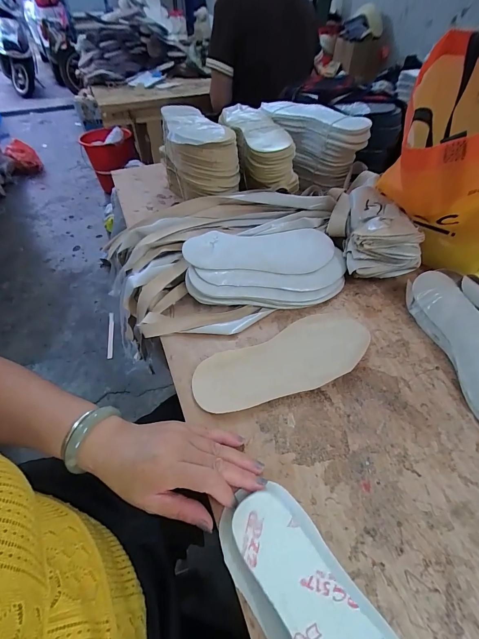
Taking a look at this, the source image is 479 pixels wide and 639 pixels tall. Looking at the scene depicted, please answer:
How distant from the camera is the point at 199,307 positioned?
1.484 feet

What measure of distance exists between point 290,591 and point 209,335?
0.274 meters

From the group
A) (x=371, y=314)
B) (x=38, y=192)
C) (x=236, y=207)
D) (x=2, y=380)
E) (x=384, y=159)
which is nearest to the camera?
(x=2, y=380)

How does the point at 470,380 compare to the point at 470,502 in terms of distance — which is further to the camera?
the point at 470,380

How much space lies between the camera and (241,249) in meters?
0.455

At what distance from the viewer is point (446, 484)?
0.295m

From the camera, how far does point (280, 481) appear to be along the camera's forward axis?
0.971 feet

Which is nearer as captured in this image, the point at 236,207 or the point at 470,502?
the point at 470,502

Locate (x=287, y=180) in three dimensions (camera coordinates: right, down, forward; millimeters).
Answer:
(91, -263, 567)

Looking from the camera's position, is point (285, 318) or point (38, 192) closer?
point (285, 318)

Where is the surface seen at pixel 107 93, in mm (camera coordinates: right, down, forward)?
(-633, -1080, 1437)

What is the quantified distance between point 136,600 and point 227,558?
3.94 inches

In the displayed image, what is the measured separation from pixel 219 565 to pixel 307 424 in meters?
0.692

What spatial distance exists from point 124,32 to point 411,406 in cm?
225.1

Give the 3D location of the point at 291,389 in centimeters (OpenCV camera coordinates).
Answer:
(6.0, 8.1, 34.7)

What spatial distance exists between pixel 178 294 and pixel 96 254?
1.519 metres

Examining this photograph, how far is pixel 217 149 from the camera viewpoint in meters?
0.497

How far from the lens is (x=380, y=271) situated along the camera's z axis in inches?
17.84

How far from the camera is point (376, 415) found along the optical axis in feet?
1.116

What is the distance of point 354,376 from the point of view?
0.372 metres

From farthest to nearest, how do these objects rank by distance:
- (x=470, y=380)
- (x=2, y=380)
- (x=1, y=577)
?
(x=470, y=380), (x=2, y=380), (x=1, y=577)

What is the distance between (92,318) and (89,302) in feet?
0.342

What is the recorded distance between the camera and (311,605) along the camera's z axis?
0.219m
